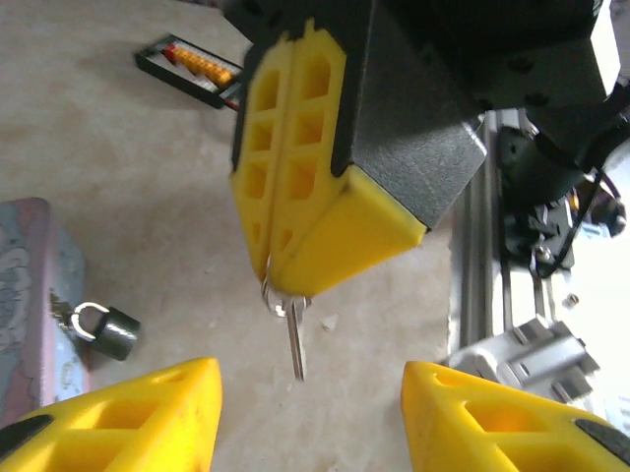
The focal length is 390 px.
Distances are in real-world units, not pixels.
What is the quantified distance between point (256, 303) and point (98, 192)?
0.200 metres

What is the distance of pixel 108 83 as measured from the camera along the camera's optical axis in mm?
479

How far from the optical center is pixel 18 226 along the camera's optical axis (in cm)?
26.8

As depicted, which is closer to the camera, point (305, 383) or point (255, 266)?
point (255, 266)

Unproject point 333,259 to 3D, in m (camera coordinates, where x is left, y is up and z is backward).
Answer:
(-0.006, -0.005, -0.097)

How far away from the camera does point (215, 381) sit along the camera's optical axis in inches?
3.46

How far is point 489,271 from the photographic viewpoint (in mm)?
365

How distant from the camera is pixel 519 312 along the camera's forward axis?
0.346 m

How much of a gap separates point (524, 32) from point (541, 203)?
0.356m

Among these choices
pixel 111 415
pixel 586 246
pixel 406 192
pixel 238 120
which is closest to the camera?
pixel 111 415

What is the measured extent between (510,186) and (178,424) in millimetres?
434

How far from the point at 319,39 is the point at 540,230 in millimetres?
375

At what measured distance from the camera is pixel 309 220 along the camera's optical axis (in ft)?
0.291

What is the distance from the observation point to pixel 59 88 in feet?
1.529

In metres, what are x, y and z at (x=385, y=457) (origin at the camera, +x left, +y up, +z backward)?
(-0.055, -0.155, -0.273)

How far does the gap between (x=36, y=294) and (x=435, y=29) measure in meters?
0.265

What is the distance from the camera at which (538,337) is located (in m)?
0.315

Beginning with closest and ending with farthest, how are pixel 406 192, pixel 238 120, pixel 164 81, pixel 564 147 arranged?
1. pixel 406 192
2. pixel 238 120
3. pixel 564 147
4. pixel 164 81

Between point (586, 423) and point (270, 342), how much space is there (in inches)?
10.51

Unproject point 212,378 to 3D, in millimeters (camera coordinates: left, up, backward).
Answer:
(21, -31, -85)

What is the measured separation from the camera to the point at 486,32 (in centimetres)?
9.7

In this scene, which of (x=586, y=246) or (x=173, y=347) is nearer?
(x=173, y=347)

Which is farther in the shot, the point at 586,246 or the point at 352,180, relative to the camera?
the point at 586,246
